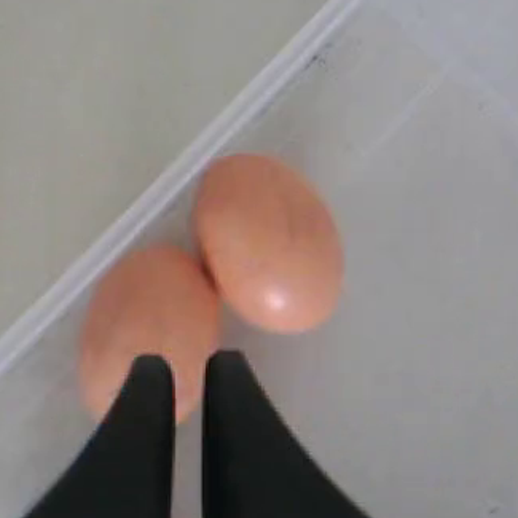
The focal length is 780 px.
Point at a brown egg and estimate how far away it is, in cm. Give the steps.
Location: (266, 233)
Edges: (226, 156), (312, 327)
Apparent size = √((312 − 226)² + (327 − 156)²) = 191 px
True size ≈ 5.9 cm
Depth = focal length × true size / apparent size = 780 × 5.9 / 191 = 24.1 cm
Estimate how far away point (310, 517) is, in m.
0.076
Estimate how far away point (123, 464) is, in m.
0.085
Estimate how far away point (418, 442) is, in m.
0.272
